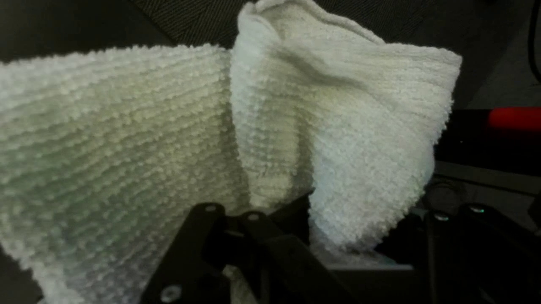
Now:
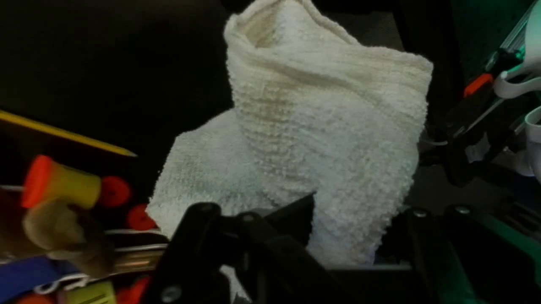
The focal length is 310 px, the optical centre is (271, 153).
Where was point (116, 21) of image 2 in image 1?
out of view
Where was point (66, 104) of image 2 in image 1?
out of view
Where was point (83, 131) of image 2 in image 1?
out of view
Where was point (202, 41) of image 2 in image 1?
out of view
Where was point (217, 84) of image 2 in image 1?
out of view
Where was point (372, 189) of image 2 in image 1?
moved
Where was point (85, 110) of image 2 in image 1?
out of view
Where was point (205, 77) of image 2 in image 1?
out of view
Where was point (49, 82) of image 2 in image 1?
out of view
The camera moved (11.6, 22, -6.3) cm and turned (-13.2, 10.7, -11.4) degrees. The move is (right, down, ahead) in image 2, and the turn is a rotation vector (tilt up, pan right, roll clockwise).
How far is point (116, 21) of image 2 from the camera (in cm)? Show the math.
In image 1: out of view, so can't triangulate
Estimated depth ~ 27.8 cm
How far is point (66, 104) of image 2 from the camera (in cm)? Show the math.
In image 1: out of view, so can't triangulate
Estimated depth ~ 28.8 cm
